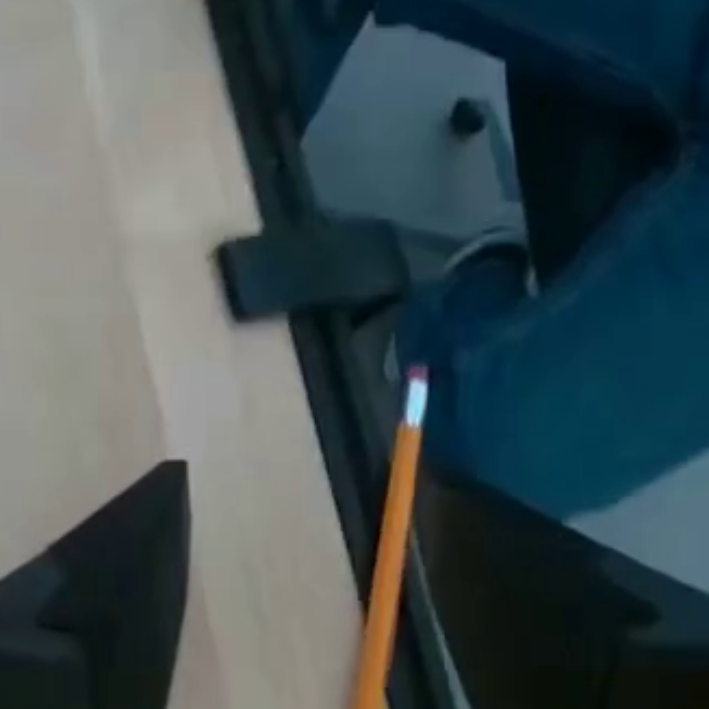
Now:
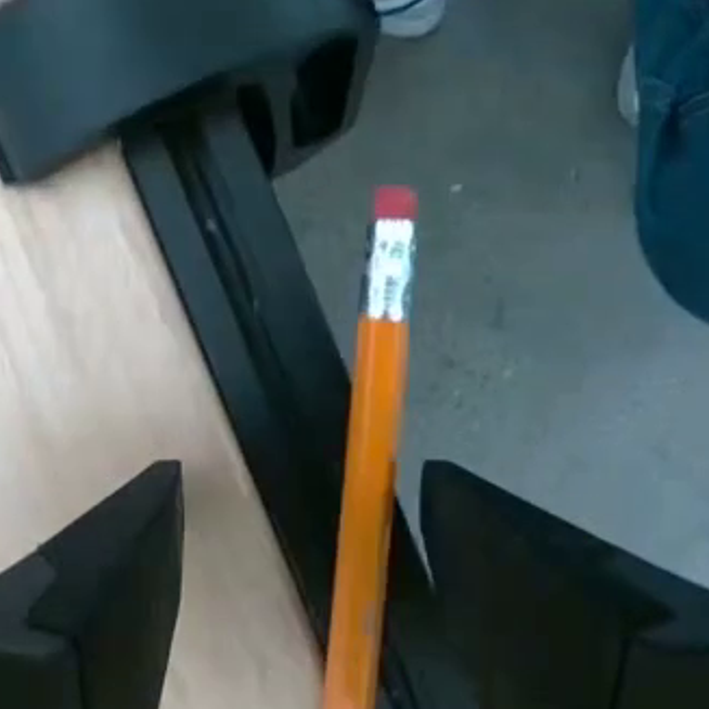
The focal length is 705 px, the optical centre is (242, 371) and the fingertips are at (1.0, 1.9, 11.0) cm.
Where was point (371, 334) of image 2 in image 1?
[406, 434]
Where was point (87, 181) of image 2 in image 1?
[268, 326]
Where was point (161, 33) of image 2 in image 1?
[323, 273]
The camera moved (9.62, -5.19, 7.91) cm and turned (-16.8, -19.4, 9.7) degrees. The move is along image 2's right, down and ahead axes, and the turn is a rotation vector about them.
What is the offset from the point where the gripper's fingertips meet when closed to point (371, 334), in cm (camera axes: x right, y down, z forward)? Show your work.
Match in image 1: (406, 434)
Lens distortion: small
Without the rotation = (406, 434) rotated by (16.8, 19.4, -9.7) degrees = (691, 160)
Shift in x = 691 - 371 = 320 px
Pixels from centre = 691 - 242 = 449 px
Depth = (focal length * move right - pixels from centre * move ahead) / shift = (705 * 9.62 - 449 * 7.91) / 320 = (6782.1 - 3551.59) / 320 = 3230.51 / 320 = 10.1 cm
Right of the camera = (x - centre x) * depth / focal length = (371 - 242) * 10.1 / 705 = 1.8 cm
Down from the camera = (y - centre y) * depth / focal length = (334 - 371) * 10.1 / 705 = -0.5 cm
From the fingertips = (right, down, depth) - fingertips = (1.8, -0.5, 10.1) - (1.0, 1.9, 11.0) = (0.8, -2.4, -0.9) cm
Would closing now pinch that exact spot? no
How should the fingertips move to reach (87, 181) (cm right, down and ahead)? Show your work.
Match in image 1: (268, 326)
Lens distortion: small
Without the rotation = (268, 326) rotated by (16.8, 19.4, -9.7) degrees = (502, 68)
Shift in x = 502 - 87 = 415 px
Pixels from centre = 502 - 242 = 260 px
Depth = (focal length * move right - pixels from centre * move ahead) / shift = (705 * 9.62 - 260 * 7.91) / 415 = (6782.1 - 2056.6) / 415 = 4725.5 / 415 = 11.4 cm
Right of the camera = (x - centre x) * depth / focal length = (87 - 242) * 11.4 / 705 = -2.5 cm
Down from the camera = (y - centre y) * depth / focal length = (181 - 371) * 11.4 / 705 = -3.1 cm
From the fingertips = (right, down, depth) - fingertips = (-2.5, -3.1, 11.4) - (1.0, 1.9, 11.0) = (-3.5, -5.0, 0.4) cm
Would closing now pinch that exact spot? no
